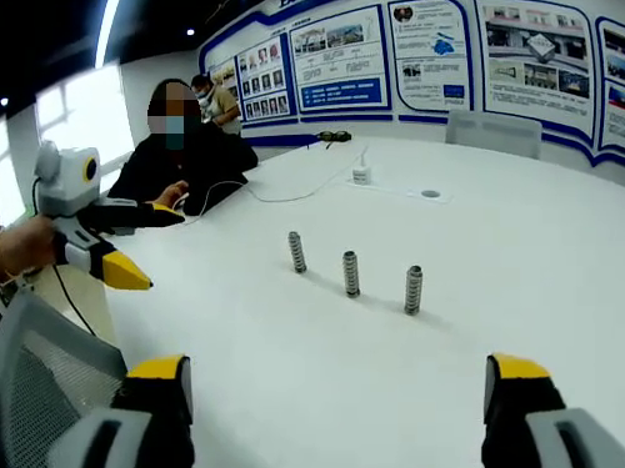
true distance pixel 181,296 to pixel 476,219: 49.9 cm.
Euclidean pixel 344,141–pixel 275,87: 239.9 cm.
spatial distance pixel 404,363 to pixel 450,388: 5.0 cm.
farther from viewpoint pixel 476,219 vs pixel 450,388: Pixel 476,219.
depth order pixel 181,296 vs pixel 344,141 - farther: Pixel 344,141.
